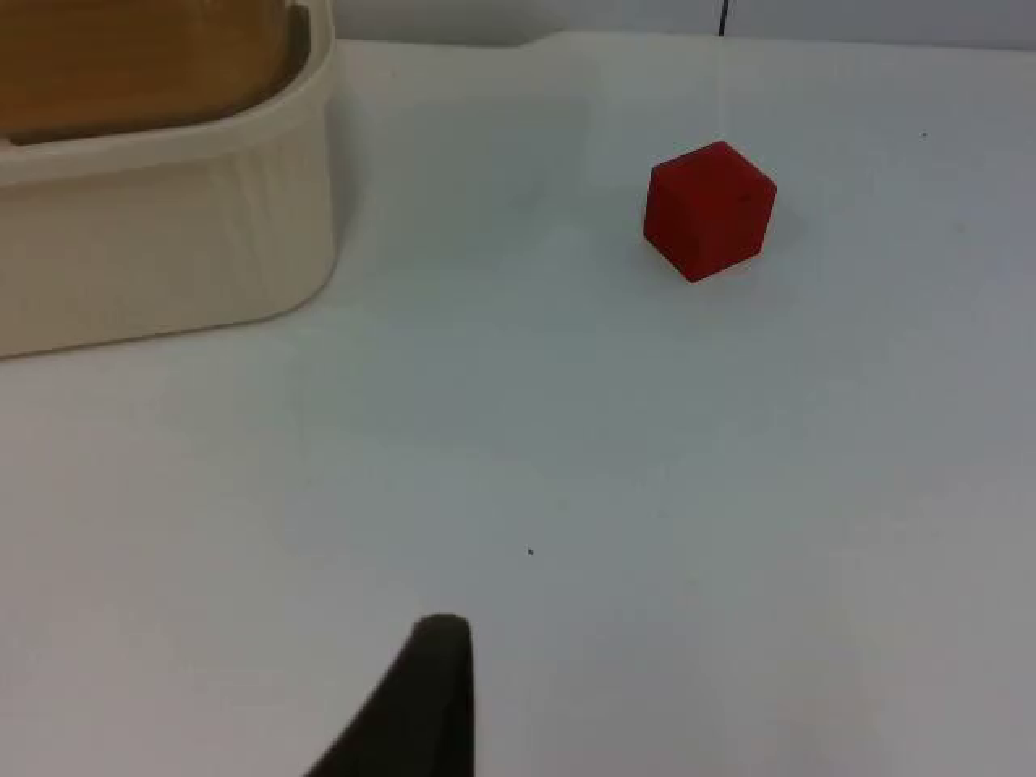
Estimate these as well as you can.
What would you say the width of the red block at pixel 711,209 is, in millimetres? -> about 79 mm
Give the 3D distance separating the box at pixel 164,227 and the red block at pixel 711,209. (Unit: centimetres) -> about 28.1 cm
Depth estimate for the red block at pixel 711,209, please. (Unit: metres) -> about 0.535 m
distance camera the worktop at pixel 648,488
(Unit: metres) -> about 0.474 m
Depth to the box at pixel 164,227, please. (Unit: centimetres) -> about 47.1 cm
